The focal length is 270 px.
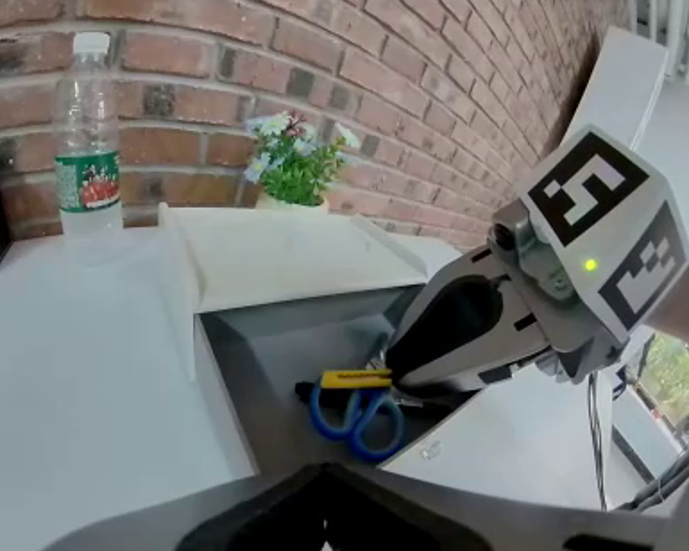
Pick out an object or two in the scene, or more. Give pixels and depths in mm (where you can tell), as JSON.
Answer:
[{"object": "water bottle", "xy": [90, 133]}, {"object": "small plant", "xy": [296, 167], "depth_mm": 303}, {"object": "white table", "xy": [9, 403]}]

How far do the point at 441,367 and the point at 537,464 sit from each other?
20.5cm

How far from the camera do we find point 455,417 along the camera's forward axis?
0.224 m

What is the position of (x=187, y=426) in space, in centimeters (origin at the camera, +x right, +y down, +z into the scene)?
(-9.9, 9.3, 13.6)

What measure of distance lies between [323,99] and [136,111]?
0.847 ft

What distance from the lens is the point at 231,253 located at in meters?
0.189

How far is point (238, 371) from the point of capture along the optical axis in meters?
0.174

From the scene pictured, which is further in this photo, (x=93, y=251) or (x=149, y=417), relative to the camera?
(x=93, y=251)

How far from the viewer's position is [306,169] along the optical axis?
310 mm

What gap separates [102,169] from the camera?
17.8 centimetres

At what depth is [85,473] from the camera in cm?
8.4

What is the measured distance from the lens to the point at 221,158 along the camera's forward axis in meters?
0.343

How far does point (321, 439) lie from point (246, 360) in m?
0.079

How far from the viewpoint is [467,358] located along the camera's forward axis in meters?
0.138

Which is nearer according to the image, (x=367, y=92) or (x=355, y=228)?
(x=355, y=228)

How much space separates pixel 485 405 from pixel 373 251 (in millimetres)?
205

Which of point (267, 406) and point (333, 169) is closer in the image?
point (267, 406)

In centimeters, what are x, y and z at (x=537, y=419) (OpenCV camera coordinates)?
(24.0, 16.3, 26.5)
